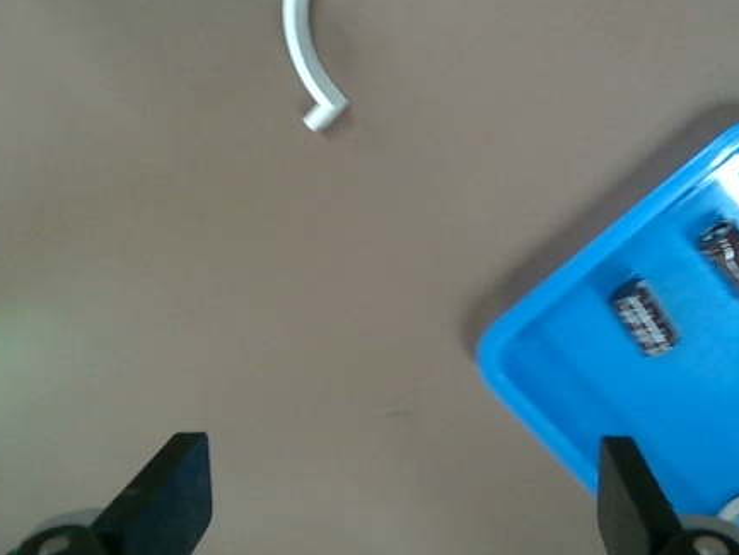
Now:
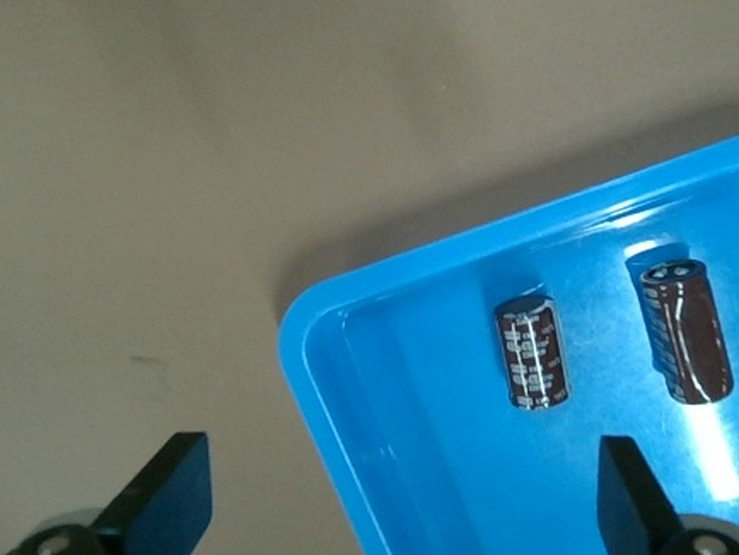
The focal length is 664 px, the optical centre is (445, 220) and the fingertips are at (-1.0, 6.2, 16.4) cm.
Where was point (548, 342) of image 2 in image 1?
[652, 308]
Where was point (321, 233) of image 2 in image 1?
[479, 292]
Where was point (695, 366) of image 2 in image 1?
out of view
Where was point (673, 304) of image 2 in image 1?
[724, 254]
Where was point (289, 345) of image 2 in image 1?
[488, 372]
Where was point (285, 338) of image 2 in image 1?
[484, 368]
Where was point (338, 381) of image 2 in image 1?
[529, 385]
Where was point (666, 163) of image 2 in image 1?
[688, 163]
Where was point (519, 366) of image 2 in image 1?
[639, 330]
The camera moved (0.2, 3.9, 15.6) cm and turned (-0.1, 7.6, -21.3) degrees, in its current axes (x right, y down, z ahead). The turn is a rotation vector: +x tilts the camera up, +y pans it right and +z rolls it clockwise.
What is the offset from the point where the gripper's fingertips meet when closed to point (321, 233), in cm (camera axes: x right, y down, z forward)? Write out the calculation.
Match in image 1: (479, 292)
Lens distortion: small
Without the rotation = (479, 292) rotated by (0.1, -7.6, 21.3) degrees = (364, 282)
Parallax in y = 282 - 233 = 49 px
Pixels from centre = 282 - 220 = 62 px
Depth = (focal length * move down - pixels from centre * move ahead) / parallax = (664 * 3.9 - 62 * 15.6) / 49 = (2589.6 - 967.2) / 49 = 1622.4 / 49 = 33.1 cm
Right of the camera = (x - centre x) * depth / focal length = (321 - 445) * 33.1 / 664 = -6.2 cm
Down from the camera = (y - centre y) * depth / focal length = (233 - 220) * 33.1 / 664 = 0.6 cm
Offset = (right, down, depth) - fingertips = (-6.2, 0.6, 33.1) - (-1.0, 6.2, 16.4) = (-5.2, -5.6, 16.7) cm
Between the fingers? no
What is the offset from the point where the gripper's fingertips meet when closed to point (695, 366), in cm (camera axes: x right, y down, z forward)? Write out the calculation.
Match in image 1: out of view, so can't triangulate
Estimated depth ≈ 29.7 cm
Right of the camera = (x - centre x) * depth / focal length = (695 - 445) * 29.7 / 664 = 11.2 cm
Down from the camera = (y - centre y) * depth / focal length = (366 - 220) * 29.7 / 664 = 6.5 cm
Offset = (right, down, depth) - fingertips = (11.2, 6.5, 29.7) - (-1.0, 6.2, 16.4) = (12.2, 0.3, 13.3) cm
Between the fingers? no
